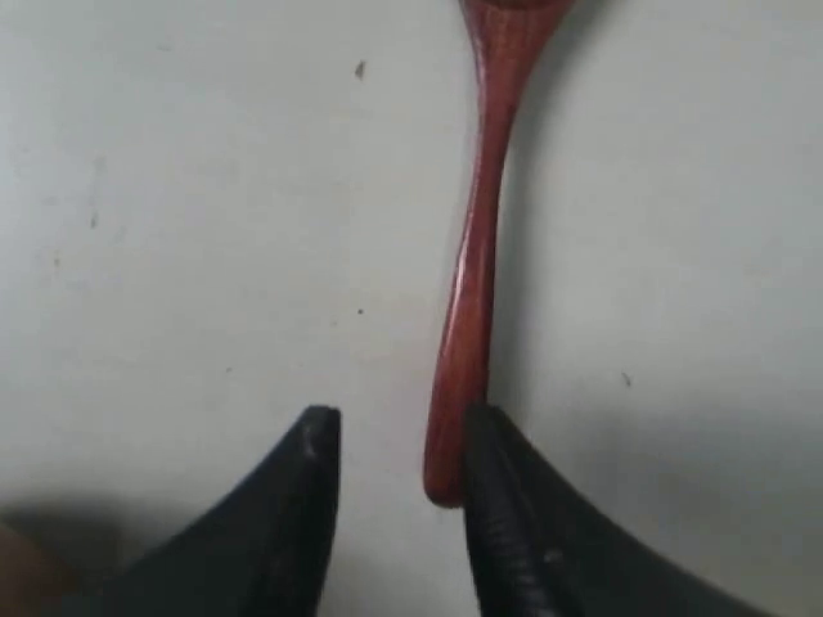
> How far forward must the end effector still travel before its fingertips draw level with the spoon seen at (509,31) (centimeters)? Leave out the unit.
6.7
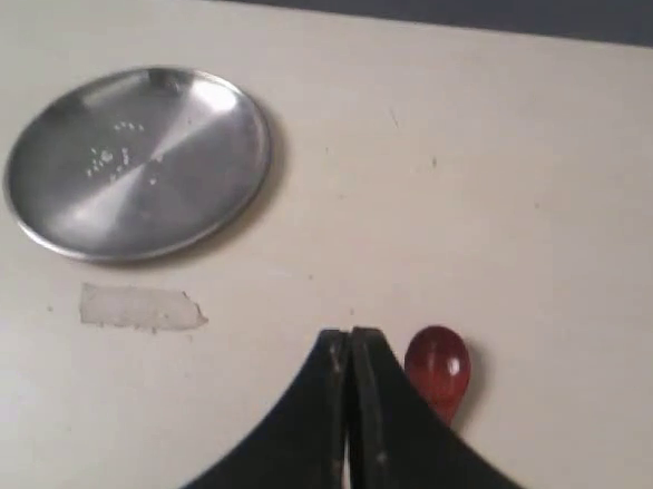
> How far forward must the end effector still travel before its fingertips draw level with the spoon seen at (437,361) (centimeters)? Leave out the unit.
17.7
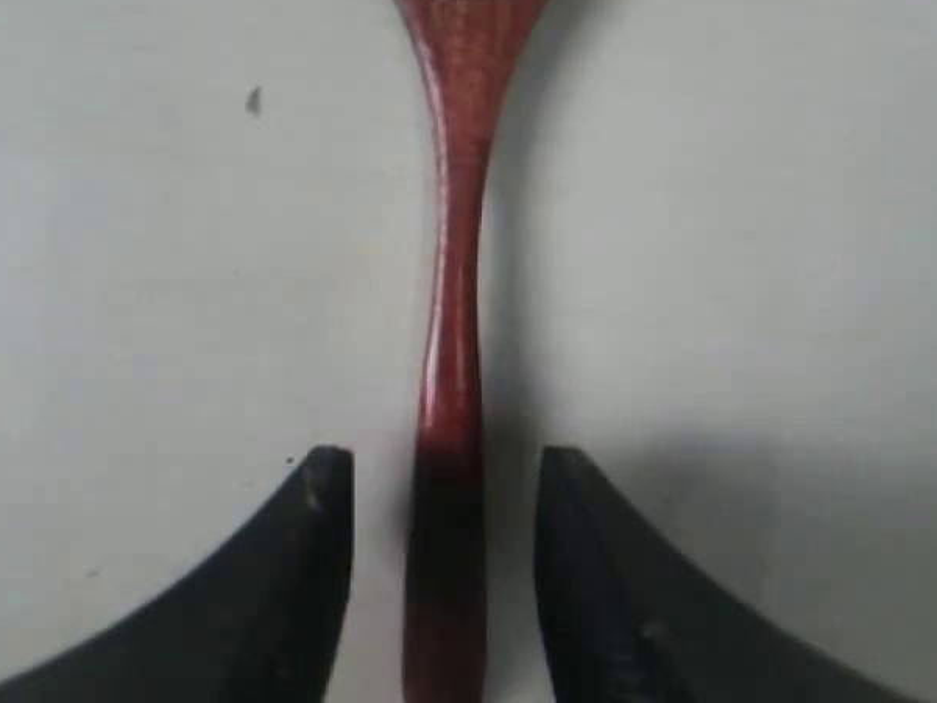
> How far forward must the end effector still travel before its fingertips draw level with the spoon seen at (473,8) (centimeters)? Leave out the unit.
3.4
